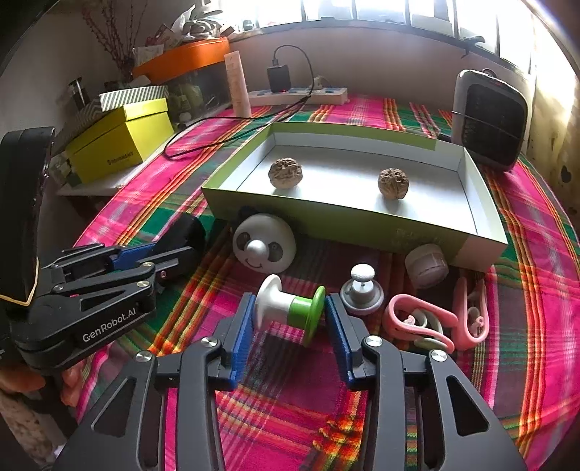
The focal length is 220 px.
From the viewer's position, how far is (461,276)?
0.11 meters

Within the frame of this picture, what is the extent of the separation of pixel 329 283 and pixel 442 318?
0.250ft

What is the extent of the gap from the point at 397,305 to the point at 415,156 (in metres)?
0.19

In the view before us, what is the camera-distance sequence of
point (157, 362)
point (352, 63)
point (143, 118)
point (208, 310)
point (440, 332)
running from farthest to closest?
1. point (352, 63)
2. point (143, 118)
3. point (208, 310)
4. point (440, 332)
5. point (157, 362)

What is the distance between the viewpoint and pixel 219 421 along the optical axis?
9.1cm

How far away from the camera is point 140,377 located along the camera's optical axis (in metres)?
0.05

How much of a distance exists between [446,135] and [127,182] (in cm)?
54.0

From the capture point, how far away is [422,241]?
0.13 metres

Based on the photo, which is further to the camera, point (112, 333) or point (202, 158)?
point (202, 158)

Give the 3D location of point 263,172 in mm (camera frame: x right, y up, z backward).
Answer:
(-27, 77, -235)

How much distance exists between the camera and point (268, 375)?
0.11 metres

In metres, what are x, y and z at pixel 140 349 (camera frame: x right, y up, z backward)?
(-0.108, -0.077, -0.124)

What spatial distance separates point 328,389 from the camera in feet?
0.33

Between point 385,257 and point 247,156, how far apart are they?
0.555 ft

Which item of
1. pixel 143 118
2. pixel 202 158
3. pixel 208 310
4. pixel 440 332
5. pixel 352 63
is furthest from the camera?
pixel 352 63

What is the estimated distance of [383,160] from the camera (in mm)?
224

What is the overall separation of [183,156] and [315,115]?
9.29 inches

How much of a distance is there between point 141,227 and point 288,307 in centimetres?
20.3

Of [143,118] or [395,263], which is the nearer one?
[395,263]

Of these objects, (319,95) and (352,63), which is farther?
(352,63)

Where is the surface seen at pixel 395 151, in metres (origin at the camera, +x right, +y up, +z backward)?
(0.124, 0.106, -0.220)

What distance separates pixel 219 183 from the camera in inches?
7.55

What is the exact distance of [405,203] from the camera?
177 millimetres
